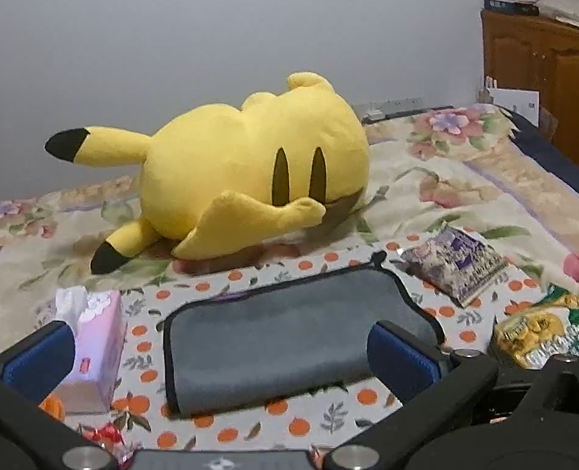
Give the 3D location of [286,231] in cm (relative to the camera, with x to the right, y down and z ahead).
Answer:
(-0.4, -0.5, 69.0)

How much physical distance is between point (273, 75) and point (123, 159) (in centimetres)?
116.4

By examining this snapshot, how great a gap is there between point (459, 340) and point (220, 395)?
0.278 meters

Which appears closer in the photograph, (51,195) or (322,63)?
(51,195)

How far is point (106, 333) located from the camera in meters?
0.475

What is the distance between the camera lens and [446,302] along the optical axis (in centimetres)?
56.2

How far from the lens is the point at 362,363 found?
465 mm

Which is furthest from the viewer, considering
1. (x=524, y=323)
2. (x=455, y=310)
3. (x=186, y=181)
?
(x=186, y=181)

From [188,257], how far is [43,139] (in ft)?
4.144

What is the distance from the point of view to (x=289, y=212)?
675mm

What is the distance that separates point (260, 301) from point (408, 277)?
205 mm

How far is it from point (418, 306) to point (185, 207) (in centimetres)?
36.4

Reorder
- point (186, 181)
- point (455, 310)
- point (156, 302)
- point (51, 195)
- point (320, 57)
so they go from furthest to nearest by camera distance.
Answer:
point (320, 57), point (51, 195), point (186, 181), point (156, 302), point (455, 310)

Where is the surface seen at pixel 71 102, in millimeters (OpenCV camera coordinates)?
(-821, -510, 1546)

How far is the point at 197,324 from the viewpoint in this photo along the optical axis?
0.548m

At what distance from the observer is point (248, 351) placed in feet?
1.625

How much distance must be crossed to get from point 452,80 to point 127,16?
1.398 meters

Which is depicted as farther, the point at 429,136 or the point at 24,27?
the point at 24,27

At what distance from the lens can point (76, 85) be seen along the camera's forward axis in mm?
1519

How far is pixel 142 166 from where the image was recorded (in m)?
0.689

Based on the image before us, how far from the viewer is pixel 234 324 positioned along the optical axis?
54.5 cm

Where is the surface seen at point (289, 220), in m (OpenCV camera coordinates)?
(0.000, -0.021, 0.677)

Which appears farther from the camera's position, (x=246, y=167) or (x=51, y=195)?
(x=51, y=195)
